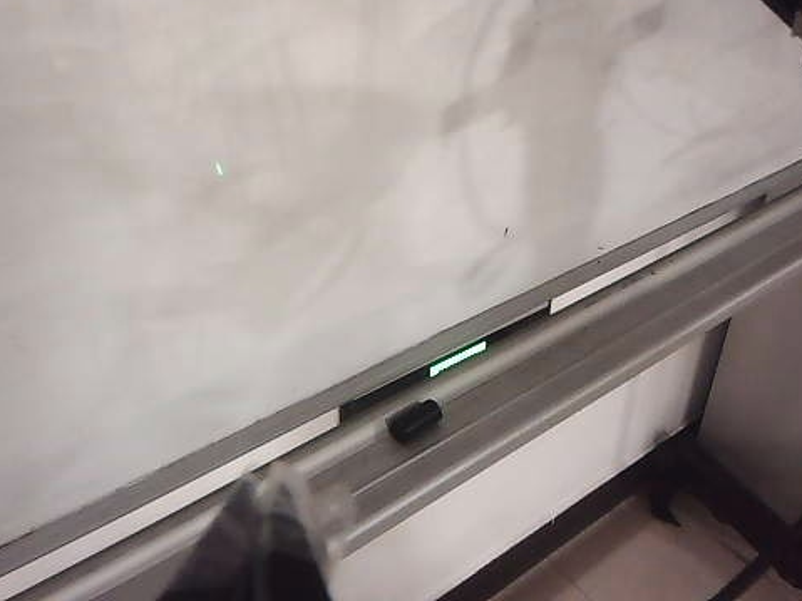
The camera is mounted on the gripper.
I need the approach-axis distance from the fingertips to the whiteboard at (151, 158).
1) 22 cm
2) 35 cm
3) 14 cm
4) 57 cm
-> 1
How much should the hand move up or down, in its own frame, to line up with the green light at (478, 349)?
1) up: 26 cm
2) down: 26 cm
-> 2
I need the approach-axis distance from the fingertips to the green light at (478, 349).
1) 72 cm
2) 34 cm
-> 2
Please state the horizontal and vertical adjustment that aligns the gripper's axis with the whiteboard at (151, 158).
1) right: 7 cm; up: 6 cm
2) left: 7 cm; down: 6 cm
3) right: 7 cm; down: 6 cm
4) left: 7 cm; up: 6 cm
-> 2
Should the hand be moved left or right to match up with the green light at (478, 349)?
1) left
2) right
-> 2
